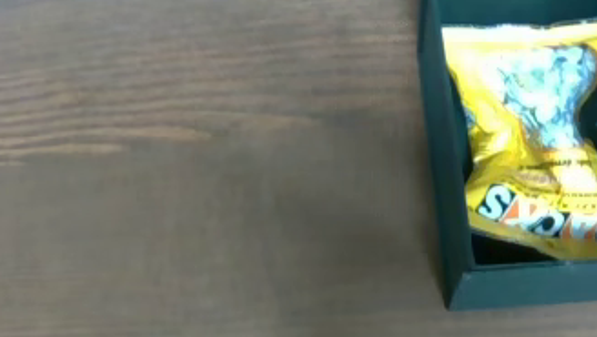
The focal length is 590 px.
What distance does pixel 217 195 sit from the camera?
15.15 inches

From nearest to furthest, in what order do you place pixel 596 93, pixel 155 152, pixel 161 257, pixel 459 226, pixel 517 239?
pixel 459 226, pixel 517 239, pixel 596 93, pixel 161 257, pixel 155 152

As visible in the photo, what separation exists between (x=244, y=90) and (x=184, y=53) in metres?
0.057

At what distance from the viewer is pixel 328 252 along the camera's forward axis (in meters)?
0.356

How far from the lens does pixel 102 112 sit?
428mm

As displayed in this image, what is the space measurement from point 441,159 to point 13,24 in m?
0.351

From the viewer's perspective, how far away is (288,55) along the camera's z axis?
16.67 inches

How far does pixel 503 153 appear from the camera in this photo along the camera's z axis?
1.088ft

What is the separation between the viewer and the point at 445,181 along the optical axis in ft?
1.038

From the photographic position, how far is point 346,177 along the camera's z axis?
376mm

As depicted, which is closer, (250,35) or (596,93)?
(596,93)

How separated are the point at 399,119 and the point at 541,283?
0.493ft

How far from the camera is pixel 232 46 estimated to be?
43.5cm

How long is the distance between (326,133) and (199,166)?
87 mm

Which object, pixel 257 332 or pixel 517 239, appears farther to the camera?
pixel 257 332

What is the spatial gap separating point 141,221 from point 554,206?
0.820ft

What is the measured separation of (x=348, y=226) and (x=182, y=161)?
12.1 cm

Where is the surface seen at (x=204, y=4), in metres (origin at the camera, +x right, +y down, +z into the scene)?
(-0.069, -0.120, 0.456)

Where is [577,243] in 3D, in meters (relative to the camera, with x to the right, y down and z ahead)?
(0.148, 0.039, 0.305)

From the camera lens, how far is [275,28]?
0.435 meters

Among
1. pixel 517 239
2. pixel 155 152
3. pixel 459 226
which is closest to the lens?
pixel 459 226

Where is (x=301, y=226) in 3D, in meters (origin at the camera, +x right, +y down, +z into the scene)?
(0.002, 0.037, 0.366)

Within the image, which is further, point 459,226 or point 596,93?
point 596,93
